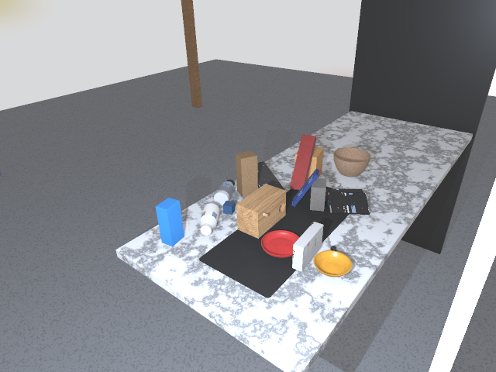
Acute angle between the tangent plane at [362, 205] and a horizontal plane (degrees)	19
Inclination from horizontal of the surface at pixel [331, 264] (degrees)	2
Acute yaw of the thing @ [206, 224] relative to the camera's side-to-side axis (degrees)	86
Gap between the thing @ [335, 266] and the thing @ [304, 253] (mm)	10
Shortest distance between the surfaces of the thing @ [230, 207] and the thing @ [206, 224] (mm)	20
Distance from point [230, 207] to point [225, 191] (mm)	72
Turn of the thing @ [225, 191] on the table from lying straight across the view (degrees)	76
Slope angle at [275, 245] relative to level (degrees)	0
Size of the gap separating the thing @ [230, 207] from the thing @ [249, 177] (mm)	74
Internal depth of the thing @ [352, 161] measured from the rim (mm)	61
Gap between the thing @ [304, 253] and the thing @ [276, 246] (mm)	9
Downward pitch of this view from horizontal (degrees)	29
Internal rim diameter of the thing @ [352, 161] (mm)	121
